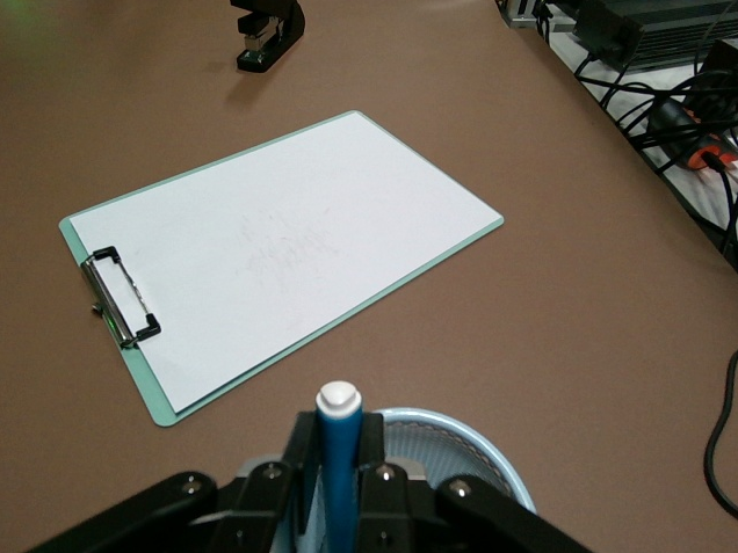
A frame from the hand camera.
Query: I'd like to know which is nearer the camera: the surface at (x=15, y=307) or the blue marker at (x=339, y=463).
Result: The blue marker at (x=339, y=463)
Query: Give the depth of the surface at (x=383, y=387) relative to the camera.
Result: 11.3 inches
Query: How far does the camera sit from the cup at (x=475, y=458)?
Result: 6.8 inches
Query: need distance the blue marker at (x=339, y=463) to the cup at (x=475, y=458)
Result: 2.2 inches
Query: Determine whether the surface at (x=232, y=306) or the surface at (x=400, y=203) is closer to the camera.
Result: The surface at (x=232, y=306)
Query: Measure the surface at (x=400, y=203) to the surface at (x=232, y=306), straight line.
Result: 6.8 inches
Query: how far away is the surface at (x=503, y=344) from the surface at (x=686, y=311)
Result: 5.9 inches
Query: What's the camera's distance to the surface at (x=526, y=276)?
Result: 13.9 inches
